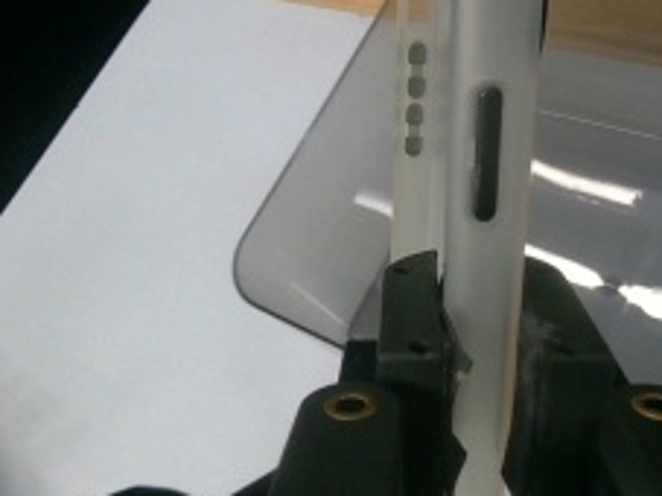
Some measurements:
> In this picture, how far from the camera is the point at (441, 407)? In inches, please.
About 3.0 inches.
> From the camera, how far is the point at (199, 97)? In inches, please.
About 18.0 inches.
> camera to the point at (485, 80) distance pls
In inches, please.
About 2.8 inches.
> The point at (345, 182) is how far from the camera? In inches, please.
About 11.2 inches.
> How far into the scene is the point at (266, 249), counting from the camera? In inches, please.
About 10.1 inches.
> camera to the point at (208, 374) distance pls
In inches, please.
About 13.9 inches.
